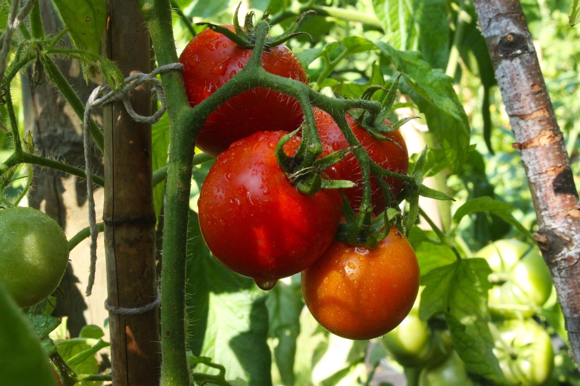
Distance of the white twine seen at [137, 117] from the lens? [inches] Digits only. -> 15.2
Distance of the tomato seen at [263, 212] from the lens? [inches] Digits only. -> 13.3
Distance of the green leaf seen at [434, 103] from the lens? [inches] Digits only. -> 18.6
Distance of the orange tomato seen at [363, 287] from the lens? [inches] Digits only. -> 14.0
